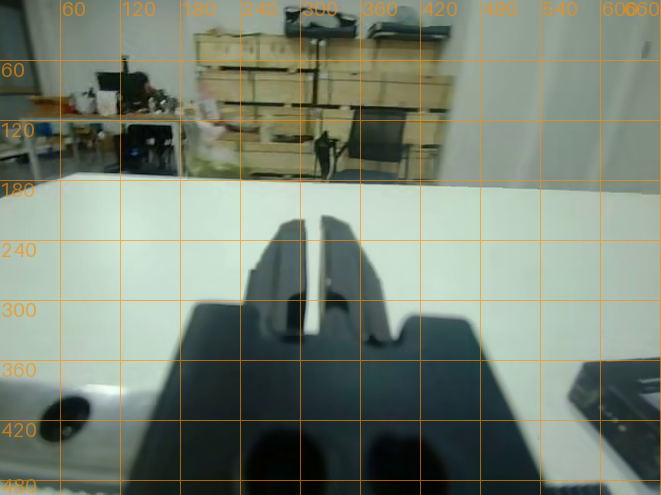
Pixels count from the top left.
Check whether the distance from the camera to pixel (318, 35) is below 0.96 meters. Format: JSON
{"estimate": false}

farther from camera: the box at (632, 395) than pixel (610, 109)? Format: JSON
{"estimate": false}

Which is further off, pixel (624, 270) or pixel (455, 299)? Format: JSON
{"estimate": "pixel (624, 270)"}

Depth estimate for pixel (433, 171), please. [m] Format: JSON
{"estimate_m": 2.71}

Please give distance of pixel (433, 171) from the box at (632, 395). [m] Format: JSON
{"estimate_m": 2.73}

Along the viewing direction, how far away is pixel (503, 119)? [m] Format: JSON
{"estimate_m": 2.40}

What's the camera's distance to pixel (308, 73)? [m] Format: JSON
{"estimate_m": 2.52}

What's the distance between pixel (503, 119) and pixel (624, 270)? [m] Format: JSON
{"estimate_m": 2.44}

